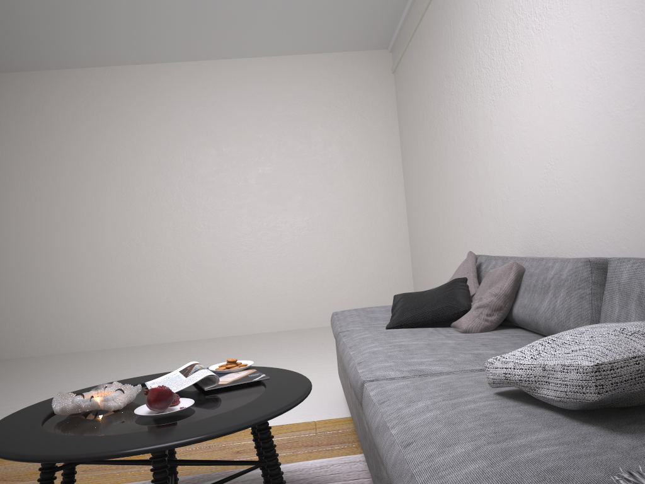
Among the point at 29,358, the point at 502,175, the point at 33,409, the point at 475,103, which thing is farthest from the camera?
the point at 29,358

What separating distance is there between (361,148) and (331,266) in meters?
1.45

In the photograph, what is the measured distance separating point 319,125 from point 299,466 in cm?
493

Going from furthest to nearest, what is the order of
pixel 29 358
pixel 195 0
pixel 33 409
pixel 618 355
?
pixel 29 358
pixel 195 0
pixel 33 409
pixel 618 355

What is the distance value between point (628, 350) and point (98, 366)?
506 cm

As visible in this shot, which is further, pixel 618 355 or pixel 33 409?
pixel 33 409

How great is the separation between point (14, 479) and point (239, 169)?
4.51 meters

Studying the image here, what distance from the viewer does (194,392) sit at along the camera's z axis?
1.83 metres

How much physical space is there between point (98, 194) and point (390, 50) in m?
3.77

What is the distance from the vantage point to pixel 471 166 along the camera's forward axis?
4.11 m

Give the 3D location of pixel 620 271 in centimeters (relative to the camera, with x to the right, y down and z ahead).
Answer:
(87, 9, 176)

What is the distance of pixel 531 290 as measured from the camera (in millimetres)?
2311

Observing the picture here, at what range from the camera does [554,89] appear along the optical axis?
2741 mm

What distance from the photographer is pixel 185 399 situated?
1689 mm

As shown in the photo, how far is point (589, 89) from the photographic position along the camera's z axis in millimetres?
2429

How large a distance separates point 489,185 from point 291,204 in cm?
320

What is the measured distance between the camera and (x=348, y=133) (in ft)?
21.7

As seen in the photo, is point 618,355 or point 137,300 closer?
point 618,355

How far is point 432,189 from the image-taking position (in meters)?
5.32

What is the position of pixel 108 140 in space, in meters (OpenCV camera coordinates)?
(-2.70, -1.16, 6.39)

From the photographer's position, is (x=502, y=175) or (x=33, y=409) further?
(x=502, y=175)

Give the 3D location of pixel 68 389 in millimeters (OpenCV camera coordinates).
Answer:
(-2118, 1122, 4276)

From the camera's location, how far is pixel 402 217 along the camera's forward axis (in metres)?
6.64
